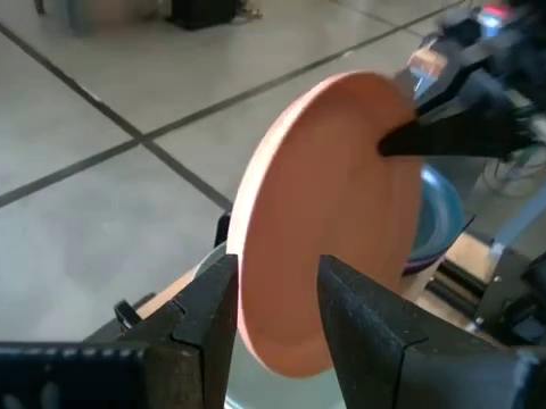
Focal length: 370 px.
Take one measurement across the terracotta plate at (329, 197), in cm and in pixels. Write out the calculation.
Actual size ≈ 17.1 cm
Opposite edges: (287, 374), (358, 73)
Size in the image = √((358 − 287)² + (374 − 73)²) = 309 px
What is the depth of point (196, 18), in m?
3.375
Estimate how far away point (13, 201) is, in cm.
168.7
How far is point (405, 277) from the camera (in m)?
0.421
